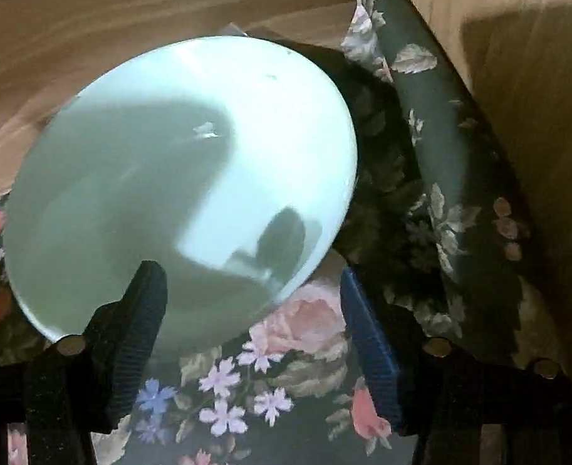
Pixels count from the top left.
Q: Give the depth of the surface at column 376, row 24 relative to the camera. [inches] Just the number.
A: 5.2
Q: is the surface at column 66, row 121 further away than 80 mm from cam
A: Yep
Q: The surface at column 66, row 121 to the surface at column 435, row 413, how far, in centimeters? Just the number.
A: 18.3
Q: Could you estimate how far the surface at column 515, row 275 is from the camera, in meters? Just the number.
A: 0.094
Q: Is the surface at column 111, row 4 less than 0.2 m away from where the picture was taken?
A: Yep
